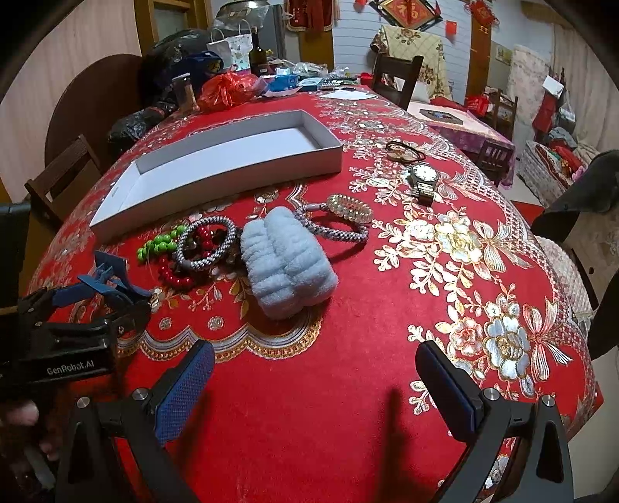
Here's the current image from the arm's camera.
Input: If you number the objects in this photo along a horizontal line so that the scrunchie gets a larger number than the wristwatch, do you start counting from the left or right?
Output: Right
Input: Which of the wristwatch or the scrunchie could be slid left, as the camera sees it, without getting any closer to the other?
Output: The scrunchie
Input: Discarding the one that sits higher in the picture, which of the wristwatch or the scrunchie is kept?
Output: The scrunchie
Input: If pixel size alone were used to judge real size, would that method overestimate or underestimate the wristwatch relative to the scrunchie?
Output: Underestimate
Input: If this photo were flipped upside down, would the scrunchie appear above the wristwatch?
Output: Yes
